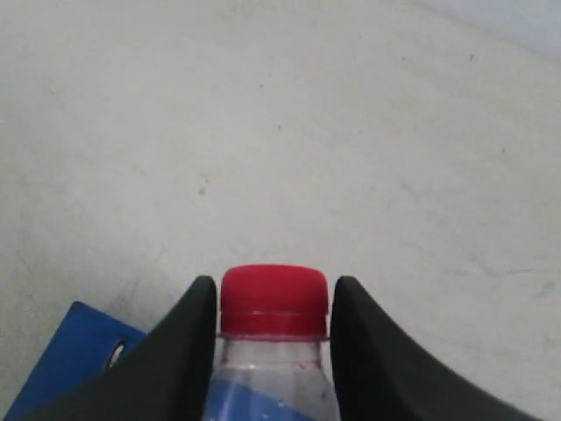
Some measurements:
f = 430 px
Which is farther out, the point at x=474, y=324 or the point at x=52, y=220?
the point at x=52, y=220

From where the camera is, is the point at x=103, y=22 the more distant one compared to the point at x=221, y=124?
yes

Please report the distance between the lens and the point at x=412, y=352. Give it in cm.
8.2 centimeters

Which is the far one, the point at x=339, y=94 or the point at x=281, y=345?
the point at x=339, y=94

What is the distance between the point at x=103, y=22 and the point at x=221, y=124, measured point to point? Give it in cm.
15.0 centimeters

